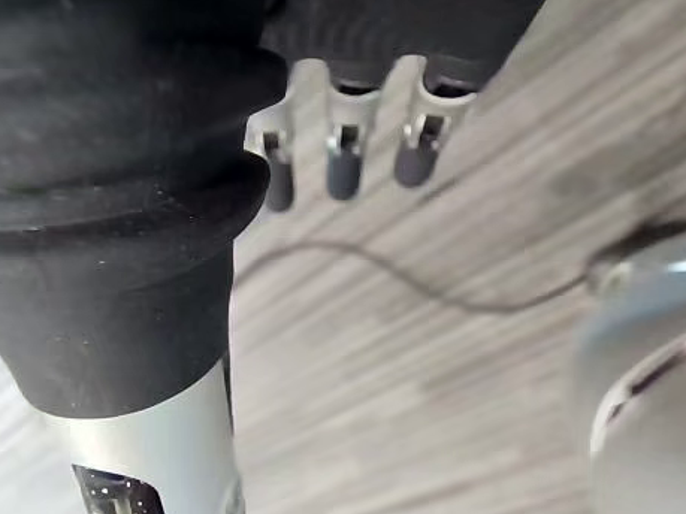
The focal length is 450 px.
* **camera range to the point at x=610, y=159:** 0.527 meters
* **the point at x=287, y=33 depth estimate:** 0.076 meters
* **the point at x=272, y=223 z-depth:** 0.695 meters
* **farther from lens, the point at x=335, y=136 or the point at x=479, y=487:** the point at x=479, y=487
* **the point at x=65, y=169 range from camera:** 0.051 meters
